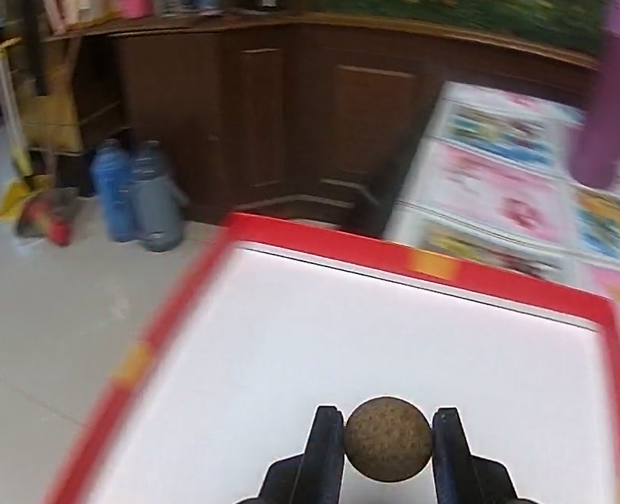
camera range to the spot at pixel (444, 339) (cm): 28
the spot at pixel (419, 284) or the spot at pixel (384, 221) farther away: spot at pixel (384, 221)
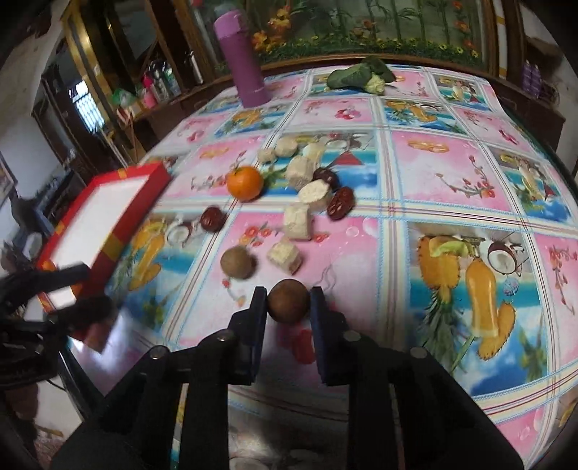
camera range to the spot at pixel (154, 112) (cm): 126
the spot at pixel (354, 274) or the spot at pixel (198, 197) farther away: spot at pixel (198, 197)
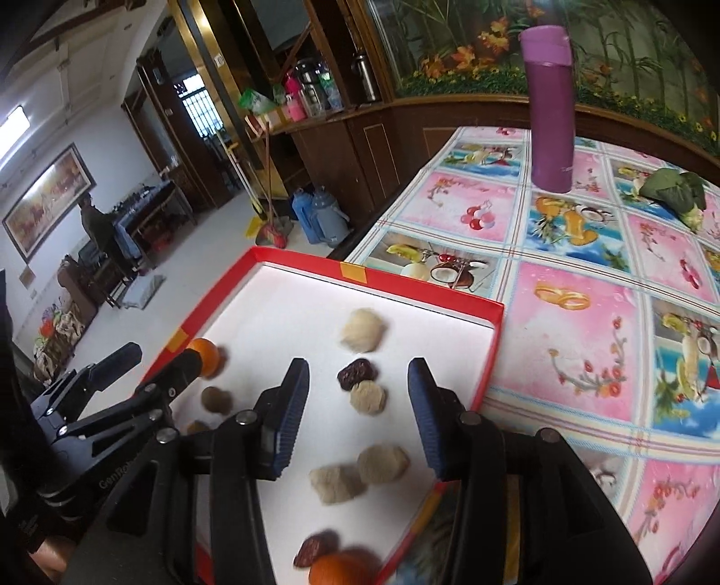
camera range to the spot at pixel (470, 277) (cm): 24
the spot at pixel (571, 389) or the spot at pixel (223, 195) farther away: spot at pixel (223, 195)
